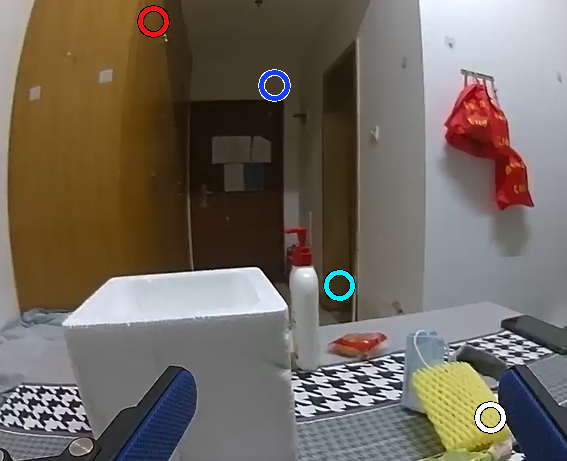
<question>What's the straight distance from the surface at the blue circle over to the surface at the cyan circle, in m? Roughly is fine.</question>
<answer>roughly 2.4 meters</answer>
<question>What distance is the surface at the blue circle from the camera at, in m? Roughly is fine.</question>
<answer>roughly 3.9 meters</answer>
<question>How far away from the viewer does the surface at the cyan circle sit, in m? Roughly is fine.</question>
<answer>roughly 3.1 meters</answer>
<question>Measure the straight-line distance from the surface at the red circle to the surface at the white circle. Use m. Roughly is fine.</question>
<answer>roughly 2.1 meters</answer>
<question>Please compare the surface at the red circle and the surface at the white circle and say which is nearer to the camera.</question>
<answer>the surface at the white circle</answer>
